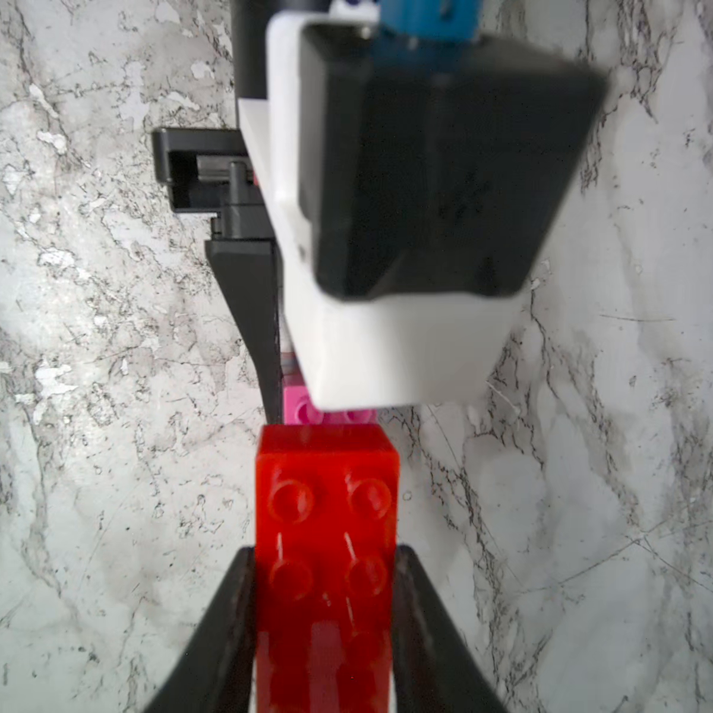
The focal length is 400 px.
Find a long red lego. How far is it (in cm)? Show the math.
Location: (326, 469)
Edge pixels: (256, 568), (392, 569)
Apparent size = sqrt((392 - 256)^2 + (569 - 568)^2) = 136 px
Physical size: about 2.9 cm
Depth = focal length * physical size / apparent size = 400 * 2.9 / 136 = 8.5 cm
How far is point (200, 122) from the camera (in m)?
0.187
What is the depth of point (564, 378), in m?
0.239
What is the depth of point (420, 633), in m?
0.068
